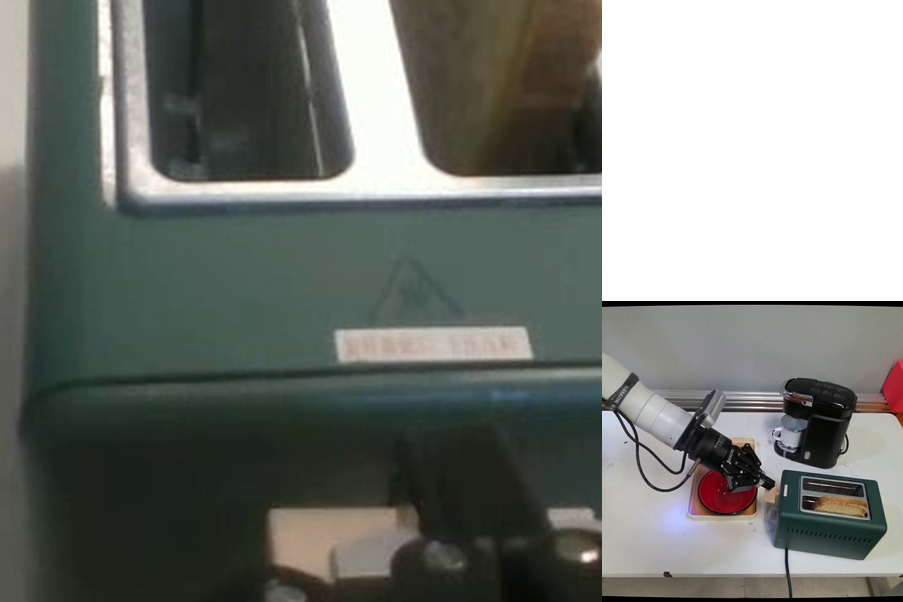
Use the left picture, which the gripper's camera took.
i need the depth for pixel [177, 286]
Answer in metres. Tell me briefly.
Pixel [177, 286] is at a depth of 0.234 metres.
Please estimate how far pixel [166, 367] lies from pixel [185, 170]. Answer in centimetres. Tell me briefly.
The distance separating pixel [166, 367] and pixel [185, 170] is roughly 15.2 centimetres.
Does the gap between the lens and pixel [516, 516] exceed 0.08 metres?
Yes
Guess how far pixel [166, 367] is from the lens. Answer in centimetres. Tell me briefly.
The distance from the camera to pixel [166, 367] is 22.4 centimetres.
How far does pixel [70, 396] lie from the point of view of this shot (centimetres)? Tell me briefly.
Seen from the camera, pixel [70, 396] lies at a depth of 22.1 centimetres.
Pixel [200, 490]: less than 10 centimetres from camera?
No
